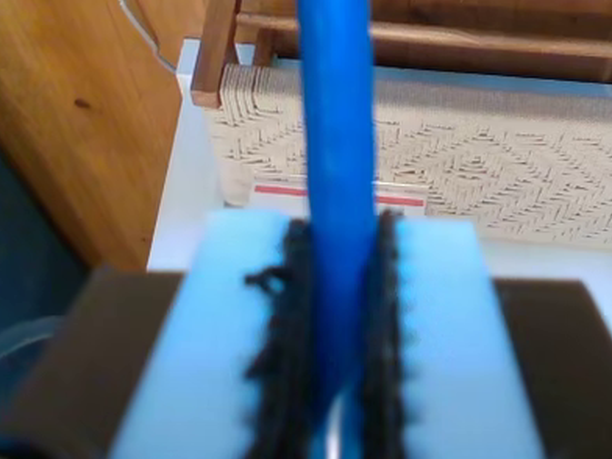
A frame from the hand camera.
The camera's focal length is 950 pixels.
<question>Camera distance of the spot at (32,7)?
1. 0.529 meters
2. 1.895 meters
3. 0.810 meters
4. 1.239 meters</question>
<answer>2.</answer>
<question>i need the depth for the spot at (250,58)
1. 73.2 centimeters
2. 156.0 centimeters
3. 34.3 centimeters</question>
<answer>2.</answer>
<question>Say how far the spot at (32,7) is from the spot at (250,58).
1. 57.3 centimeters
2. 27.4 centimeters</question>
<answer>1.</answer>
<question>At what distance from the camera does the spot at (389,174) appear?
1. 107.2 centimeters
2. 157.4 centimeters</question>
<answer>2.</answer>
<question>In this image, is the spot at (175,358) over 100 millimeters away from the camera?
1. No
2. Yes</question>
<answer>1.</answer>
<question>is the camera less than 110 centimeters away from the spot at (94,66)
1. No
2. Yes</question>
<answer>1.</answer>
